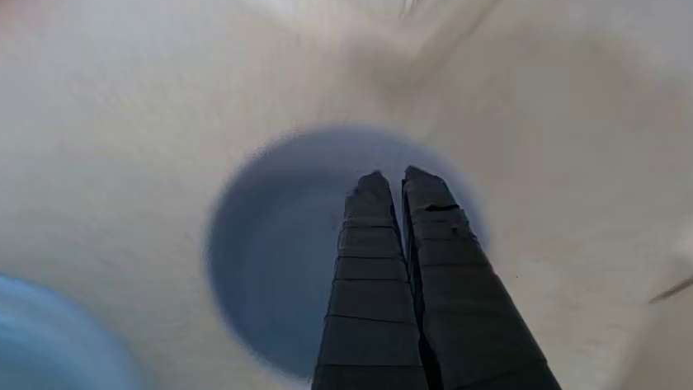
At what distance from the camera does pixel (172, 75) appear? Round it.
About 13 inches.
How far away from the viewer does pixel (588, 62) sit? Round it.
About 14 inches.
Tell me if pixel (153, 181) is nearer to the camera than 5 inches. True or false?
False.
